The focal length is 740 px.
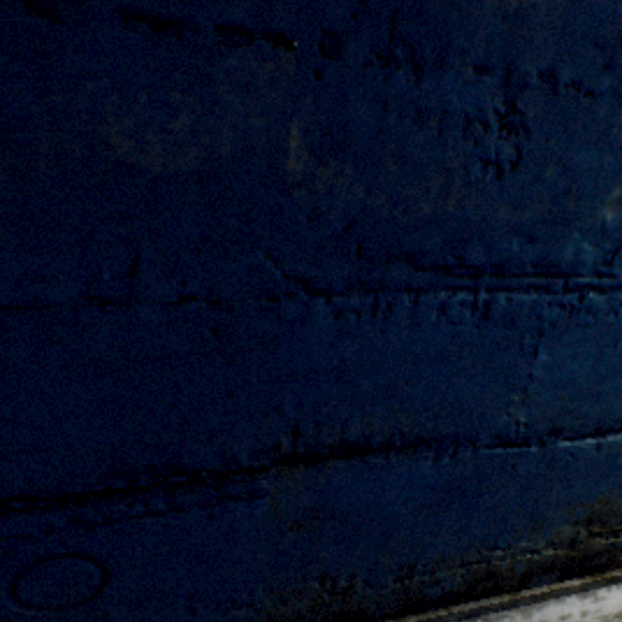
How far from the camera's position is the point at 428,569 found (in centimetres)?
151

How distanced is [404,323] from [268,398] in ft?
0.84

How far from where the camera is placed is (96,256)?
3.45 feet

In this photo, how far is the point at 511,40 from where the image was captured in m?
1.13

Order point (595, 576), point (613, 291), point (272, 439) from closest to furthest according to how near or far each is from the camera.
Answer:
1. point (272, 439)
2. point (613, 291)
3. point (595, 576)

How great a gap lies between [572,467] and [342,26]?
38.6 inches

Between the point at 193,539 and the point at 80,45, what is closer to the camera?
the point at 80,45

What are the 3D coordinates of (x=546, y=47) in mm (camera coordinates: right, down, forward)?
(349, -368, 1146)

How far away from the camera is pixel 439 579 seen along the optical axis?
1.54 meters

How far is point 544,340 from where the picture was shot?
4.46 ft

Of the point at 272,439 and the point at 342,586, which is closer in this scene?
the point at 272,439

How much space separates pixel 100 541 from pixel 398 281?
2.09ft

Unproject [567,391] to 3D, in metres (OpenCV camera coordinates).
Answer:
(0.51, 0.16, 1.43)

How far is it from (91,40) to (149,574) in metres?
0.80

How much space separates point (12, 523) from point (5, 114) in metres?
0.57

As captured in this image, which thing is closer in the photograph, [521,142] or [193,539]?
[521,142]

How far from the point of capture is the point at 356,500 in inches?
53.9

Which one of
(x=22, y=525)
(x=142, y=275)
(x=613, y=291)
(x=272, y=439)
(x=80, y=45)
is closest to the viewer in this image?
(x=80, y=45)

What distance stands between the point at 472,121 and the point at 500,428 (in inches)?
22.6

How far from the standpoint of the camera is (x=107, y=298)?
108cm

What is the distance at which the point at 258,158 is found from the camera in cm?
108

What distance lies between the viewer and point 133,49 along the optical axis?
985 mm

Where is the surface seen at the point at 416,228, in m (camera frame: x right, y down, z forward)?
(0.17, -0.12, 1.19)
